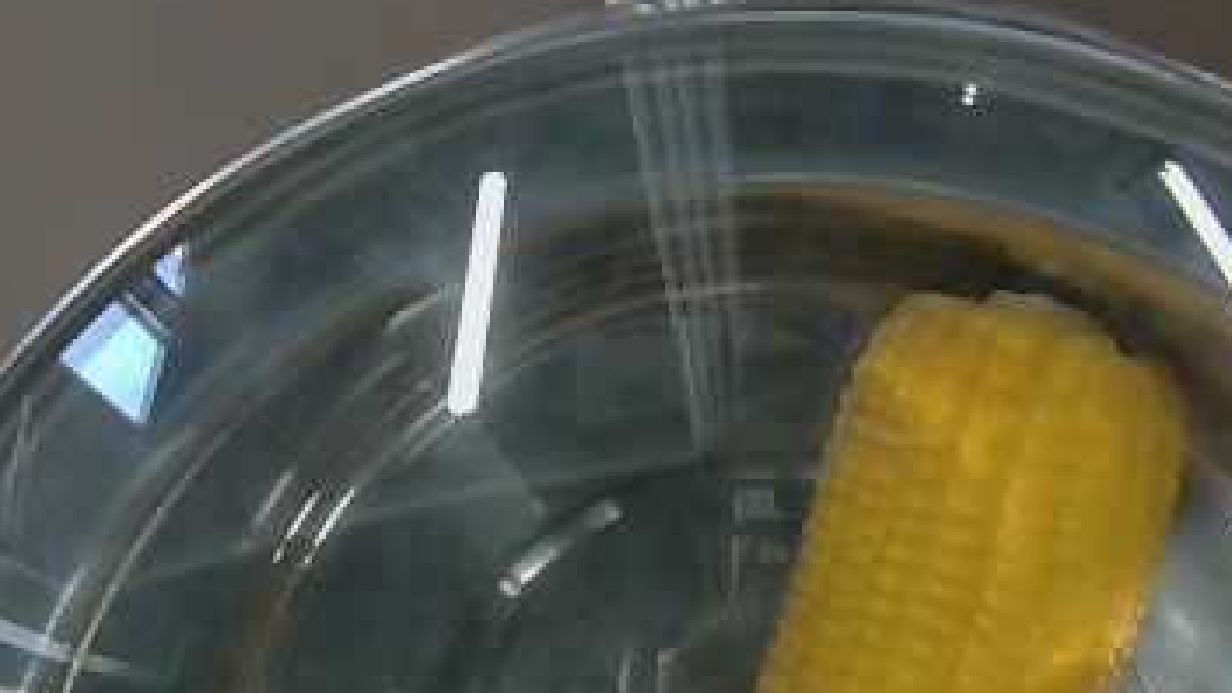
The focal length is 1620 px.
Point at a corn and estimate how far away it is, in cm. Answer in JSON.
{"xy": [999, 477], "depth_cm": 22.0}
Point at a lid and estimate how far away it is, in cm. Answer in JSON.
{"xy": [306, 635], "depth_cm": 24.9}
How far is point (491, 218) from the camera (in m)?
0.199
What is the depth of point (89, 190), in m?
0.318
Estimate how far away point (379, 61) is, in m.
0.311
